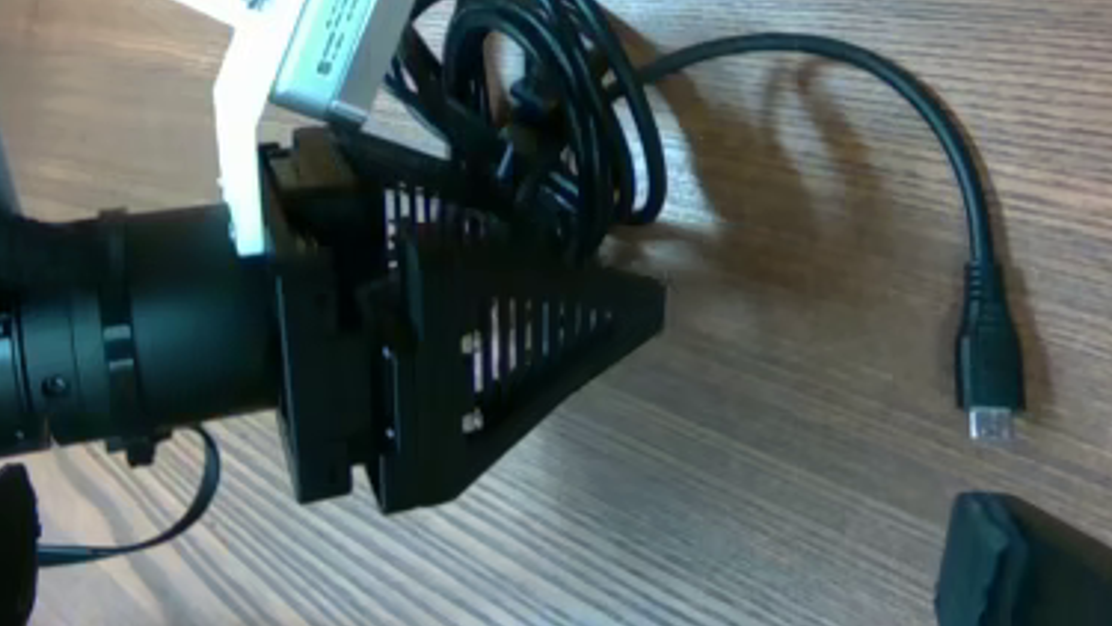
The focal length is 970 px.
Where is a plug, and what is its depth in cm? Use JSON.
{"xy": [991, 384], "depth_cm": 23.7}
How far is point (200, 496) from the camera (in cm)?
42.9
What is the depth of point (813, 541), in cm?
27.0
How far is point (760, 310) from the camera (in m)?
0.292
